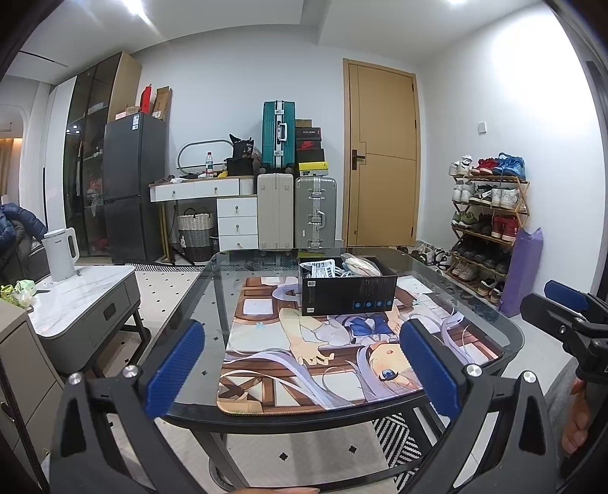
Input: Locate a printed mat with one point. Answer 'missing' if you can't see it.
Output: 322,353
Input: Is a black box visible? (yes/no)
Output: Yes
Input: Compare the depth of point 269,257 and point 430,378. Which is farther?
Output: Comparing how far point 269,257 and point 430,378 are from the camera, the farther is point 269,257.
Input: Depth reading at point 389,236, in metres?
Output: The depth of point 389,236 is 2.57 m.
